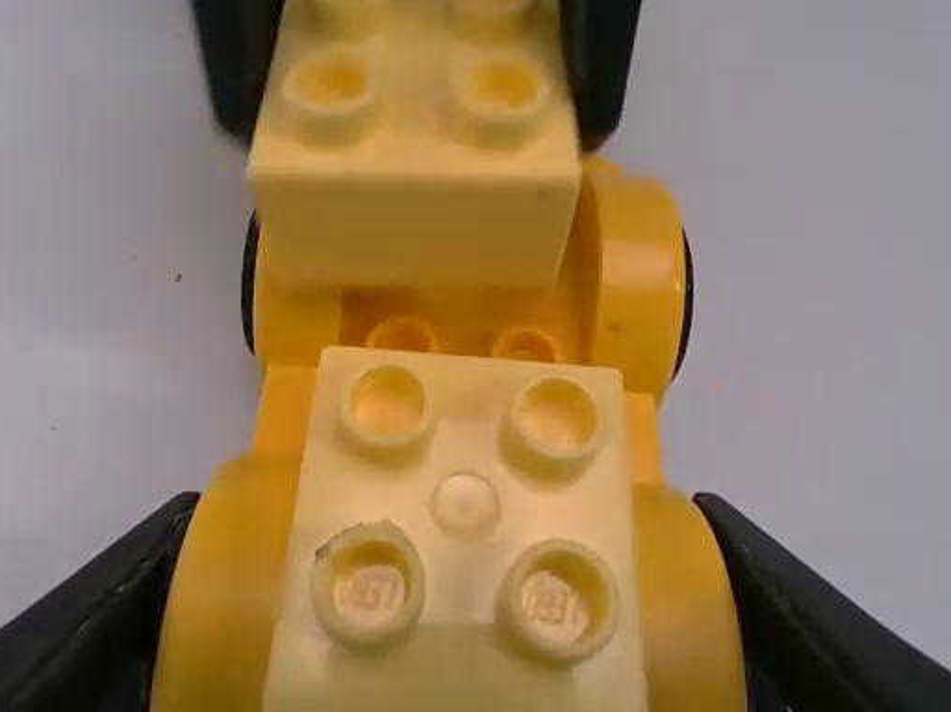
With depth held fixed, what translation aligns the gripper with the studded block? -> 0.2 centimetres right and 2.4 centimetres up
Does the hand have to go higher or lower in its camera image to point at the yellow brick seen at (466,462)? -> Up
